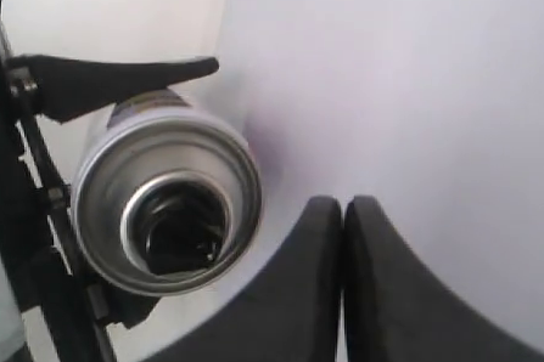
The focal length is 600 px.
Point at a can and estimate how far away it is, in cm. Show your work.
Location: (168, 182)
Edges: (116, 285), (215, 116)
Size in the image = sqrt((215 - 116)^2 + (285 - 116)^2) = 196 px
Actual size ≈ 7.2 cm
Distance = focal length * actual size / size in the image = 600 * 7.2 / 196 = 22.0 cm
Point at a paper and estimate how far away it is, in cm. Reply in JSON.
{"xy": [514, 84], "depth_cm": 19.0}
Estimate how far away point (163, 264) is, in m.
0.212
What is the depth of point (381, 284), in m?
0.082
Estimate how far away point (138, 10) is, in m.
0.425
